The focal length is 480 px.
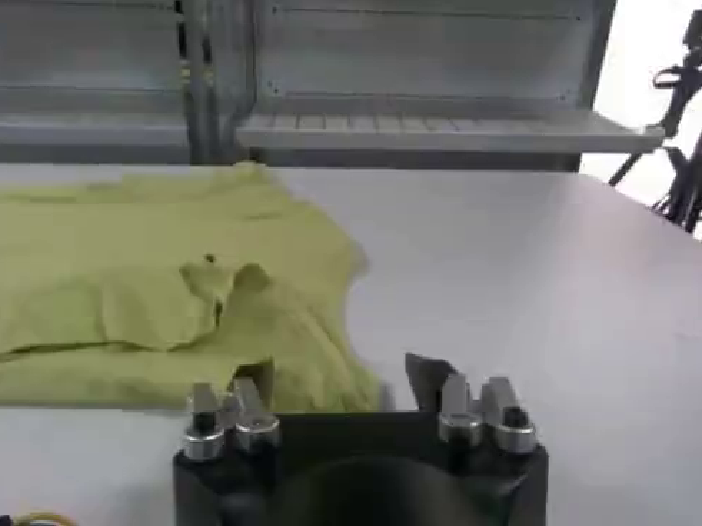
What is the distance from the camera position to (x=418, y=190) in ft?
1.678

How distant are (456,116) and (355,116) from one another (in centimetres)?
24.3

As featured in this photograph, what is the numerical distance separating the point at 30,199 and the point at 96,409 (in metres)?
0.312

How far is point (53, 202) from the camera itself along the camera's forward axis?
0.437 m

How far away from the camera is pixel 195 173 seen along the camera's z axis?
0.529 metres

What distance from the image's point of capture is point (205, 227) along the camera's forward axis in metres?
0.402

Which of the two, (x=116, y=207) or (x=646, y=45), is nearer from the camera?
(x=116, y=207)

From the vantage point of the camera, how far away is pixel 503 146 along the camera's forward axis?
1030 millimetres

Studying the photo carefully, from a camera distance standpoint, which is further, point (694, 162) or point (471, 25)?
point (471, 25)

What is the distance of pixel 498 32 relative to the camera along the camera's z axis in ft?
4.155

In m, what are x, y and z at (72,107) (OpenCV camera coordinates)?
(-0.663, -0.368, 1.098)

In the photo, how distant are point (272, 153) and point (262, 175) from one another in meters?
0.873

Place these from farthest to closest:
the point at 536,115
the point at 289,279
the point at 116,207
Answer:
1. the point at 536,115
2. the point at 116,207
3. the point at 289,279

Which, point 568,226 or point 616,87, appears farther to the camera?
point 616,87

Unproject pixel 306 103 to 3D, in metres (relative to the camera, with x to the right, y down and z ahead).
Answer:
(-0.117, -0.414, 1.236)

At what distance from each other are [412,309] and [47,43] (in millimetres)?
1371

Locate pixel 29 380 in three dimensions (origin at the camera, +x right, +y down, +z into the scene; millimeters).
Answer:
(-163, 59, 230)

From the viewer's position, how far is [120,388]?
0.226 m

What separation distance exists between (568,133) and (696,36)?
58.2 centimetres

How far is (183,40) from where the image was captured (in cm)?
80.8

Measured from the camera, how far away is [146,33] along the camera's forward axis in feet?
3.995

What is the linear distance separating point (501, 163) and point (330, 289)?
1.207m

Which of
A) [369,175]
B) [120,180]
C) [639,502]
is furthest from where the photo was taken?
[369,175]
